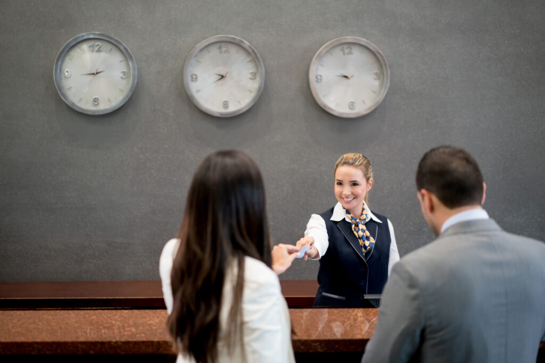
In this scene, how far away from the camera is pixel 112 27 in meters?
3.06

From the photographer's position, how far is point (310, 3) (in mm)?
3064

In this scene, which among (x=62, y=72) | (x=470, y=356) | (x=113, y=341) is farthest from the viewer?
(x=62, y=72)

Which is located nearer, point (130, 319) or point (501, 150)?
point (130, 319)

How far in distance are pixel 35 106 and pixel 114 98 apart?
0.58 metres

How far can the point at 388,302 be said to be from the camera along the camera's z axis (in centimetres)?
96

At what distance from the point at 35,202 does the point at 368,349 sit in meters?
2.88

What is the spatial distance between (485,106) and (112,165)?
2.73m

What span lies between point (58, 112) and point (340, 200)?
219 centimetres

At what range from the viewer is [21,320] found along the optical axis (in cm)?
134

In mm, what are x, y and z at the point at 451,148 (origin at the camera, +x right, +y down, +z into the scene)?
(434, -80, 1050)

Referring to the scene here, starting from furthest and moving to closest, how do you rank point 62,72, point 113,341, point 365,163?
point 62,72 > point 365,163 > point 113,341

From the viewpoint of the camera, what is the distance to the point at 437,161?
103 centimetres

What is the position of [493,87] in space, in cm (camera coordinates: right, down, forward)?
(160, -68, 314)

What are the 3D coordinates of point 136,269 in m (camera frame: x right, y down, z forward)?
(-0.99, 0.64, 3.14)

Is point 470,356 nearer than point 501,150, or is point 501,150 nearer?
point 470,356

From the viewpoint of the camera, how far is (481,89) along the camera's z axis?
3.14 meters

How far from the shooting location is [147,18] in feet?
10.0

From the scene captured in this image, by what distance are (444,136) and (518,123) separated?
0.56 meters

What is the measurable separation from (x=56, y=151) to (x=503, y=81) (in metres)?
3.27

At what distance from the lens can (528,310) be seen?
0.96 m

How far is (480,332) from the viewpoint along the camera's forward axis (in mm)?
915
